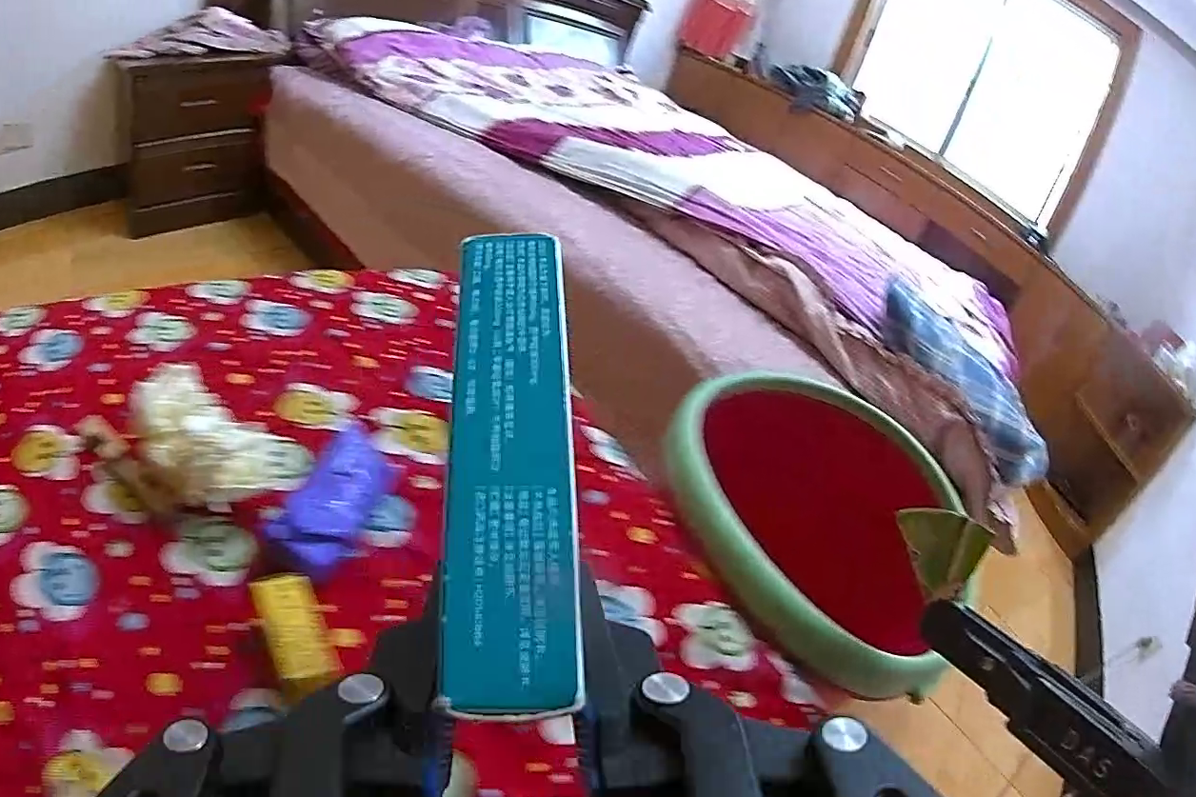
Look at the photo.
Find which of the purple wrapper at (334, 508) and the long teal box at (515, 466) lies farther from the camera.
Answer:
the purple wrapper
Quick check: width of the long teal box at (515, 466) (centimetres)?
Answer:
1.9 centimetres
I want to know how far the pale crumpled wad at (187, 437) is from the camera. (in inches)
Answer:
8.0 inches
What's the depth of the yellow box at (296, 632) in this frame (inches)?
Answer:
6.9 inches
